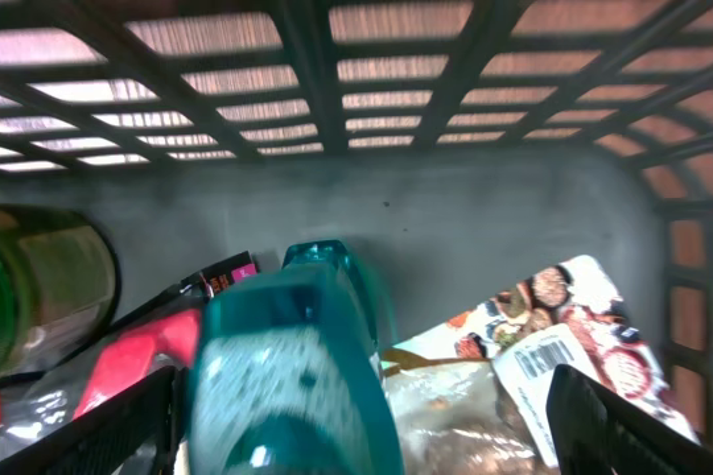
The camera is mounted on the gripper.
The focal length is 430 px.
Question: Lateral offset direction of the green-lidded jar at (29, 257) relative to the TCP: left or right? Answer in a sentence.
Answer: I'd say left.

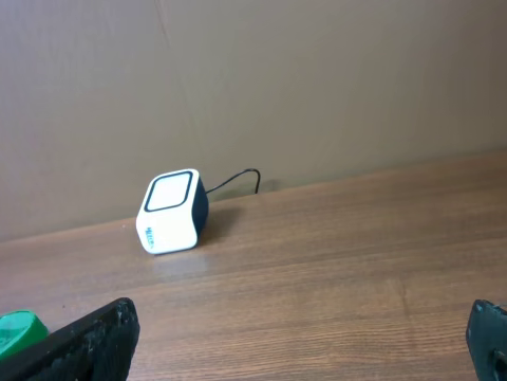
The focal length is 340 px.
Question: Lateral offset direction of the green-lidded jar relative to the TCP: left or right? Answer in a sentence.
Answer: I'd say left.

